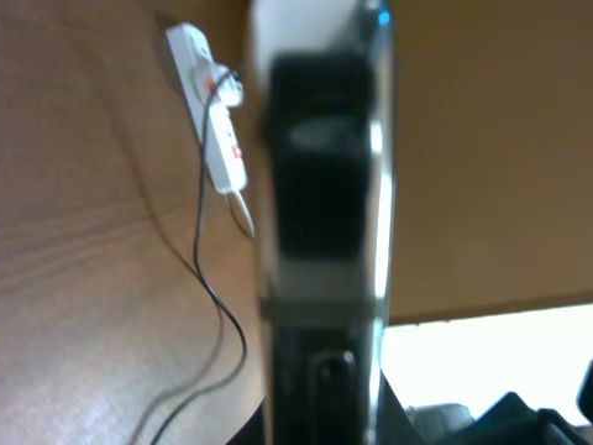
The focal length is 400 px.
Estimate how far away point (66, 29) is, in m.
0.331
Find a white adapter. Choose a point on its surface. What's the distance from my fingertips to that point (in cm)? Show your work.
Where the fingertips would meet: pixel (336, 365), depth ≈ 9.5 cm
White adapter: pixel (200, 72), depth ≈ 47.4 cm
Forward = object depth − fingertip depth = 47.4 − 9.5 = 37.9 cm
Right of the fingertips ≈ -16.5 cm
Down from the fingertips ≈ -21.3 cm
Distance = √(forward² + right² + down²) = √(37.9² + (-16.5)² + (-21.3)²) = 46.5 cm
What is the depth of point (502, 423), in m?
0.245
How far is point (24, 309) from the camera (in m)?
0.247
